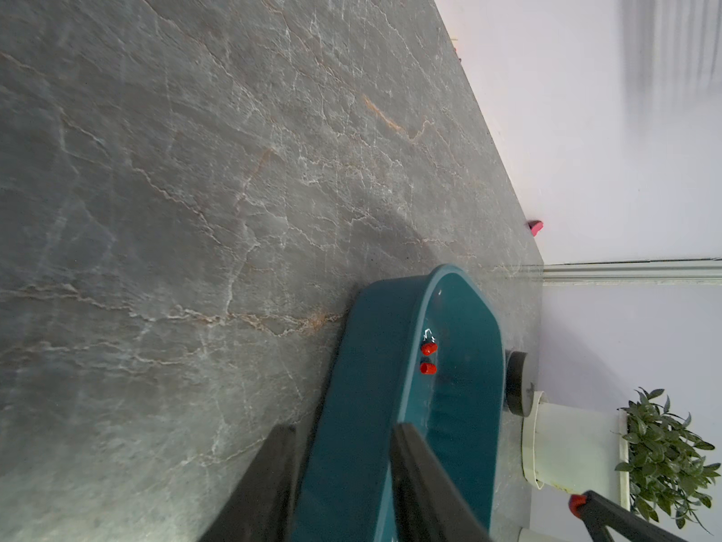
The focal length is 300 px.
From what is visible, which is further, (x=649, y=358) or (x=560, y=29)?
(x=649, y=358)

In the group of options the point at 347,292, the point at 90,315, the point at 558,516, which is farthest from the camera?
the point at 558,516

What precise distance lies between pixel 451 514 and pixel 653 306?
90.7cm

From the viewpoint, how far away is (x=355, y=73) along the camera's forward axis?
0.235 m

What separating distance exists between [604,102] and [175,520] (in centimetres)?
62.1

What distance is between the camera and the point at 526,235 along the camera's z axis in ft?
2.193

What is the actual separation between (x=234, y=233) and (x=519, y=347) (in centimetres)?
58.8

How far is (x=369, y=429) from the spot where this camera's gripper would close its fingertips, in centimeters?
7.0

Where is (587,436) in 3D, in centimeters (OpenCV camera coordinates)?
(37.8, 26.1, 54.7)

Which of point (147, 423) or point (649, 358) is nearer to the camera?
point (147, 423)

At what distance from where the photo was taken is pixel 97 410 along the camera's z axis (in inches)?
4.31

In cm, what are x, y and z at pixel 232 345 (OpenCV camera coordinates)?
(-6.7, 3.6, 15.3)

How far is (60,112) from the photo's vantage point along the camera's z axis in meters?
0.102

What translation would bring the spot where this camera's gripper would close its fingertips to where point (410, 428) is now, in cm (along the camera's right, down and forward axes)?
(2.2, -0.6, -0.5)

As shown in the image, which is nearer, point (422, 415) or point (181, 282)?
point (181, 282)

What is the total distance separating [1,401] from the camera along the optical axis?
90 mm

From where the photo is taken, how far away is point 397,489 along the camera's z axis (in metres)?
0.078

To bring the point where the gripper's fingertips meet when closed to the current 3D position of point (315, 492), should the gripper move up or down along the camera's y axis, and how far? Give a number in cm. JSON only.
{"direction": "down", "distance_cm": 6.2}

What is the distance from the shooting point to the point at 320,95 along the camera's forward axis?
205 mm

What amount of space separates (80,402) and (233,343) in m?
0.062

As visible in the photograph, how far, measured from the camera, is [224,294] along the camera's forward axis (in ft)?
0.491

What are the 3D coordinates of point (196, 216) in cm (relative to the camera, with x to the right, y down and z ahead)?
(-7.9, -2.4, 13.9)

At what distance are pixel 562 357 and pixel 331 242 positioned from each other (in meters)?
0.771

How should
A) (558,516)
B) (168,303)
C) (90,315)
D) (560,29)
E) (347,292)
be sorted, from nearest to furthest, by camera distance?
(90,315)
(168,303)
(347,292)
(560,29)
(558,516)

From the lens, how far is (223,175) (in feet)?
0.493

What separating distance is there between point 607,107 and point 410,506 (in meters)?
0.576

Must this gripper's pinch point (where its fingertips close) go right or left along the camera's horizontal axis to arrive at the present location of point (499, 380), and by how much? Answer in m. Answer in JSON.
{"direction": "right", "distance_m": 0.127}
